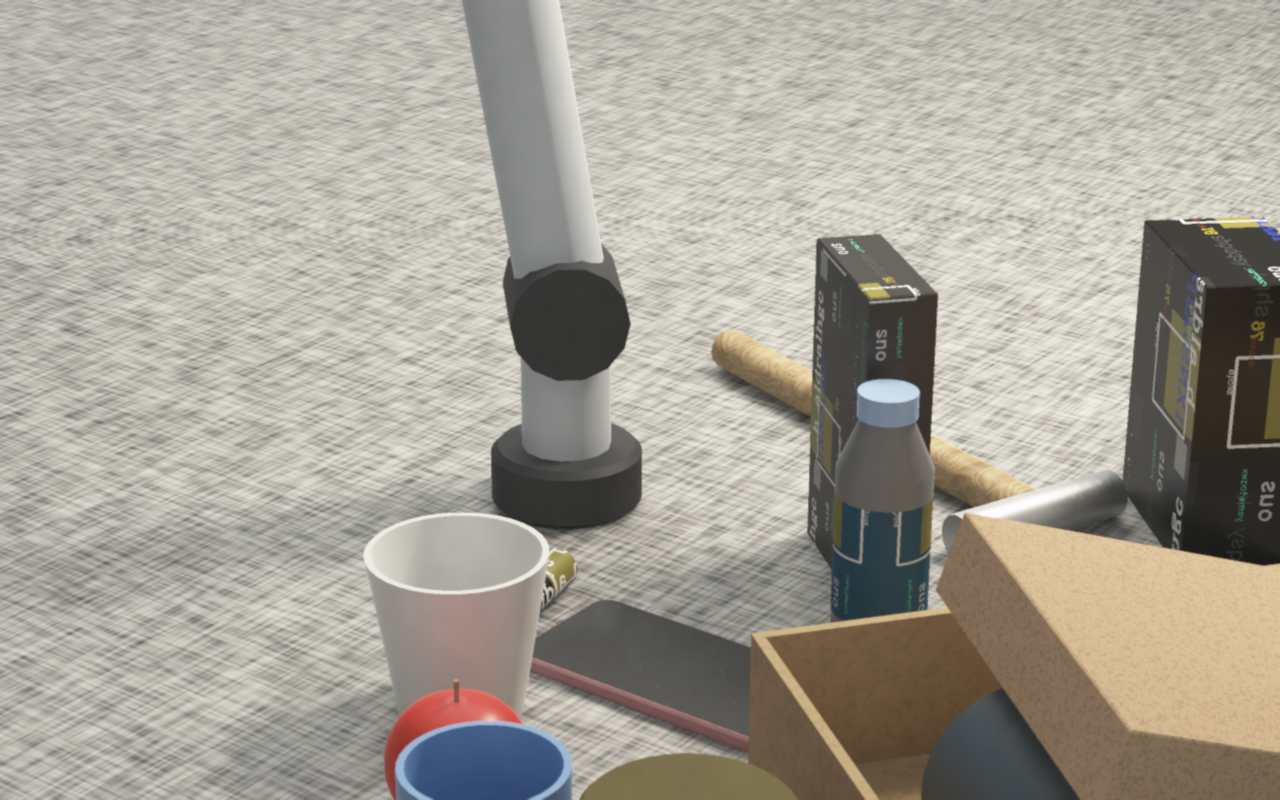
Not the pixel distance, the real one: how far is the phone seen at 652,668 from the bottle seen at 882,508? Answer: 14 cm
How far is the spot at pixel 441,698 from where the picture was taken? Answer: 110 cm
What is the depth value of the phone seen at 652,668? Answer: 123 cm
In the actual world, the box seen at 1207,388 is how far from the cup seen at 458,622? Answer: 42 cm
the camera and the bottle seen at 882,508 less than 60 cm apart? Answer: No
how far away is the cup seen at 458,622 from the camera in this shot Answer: 115 cm
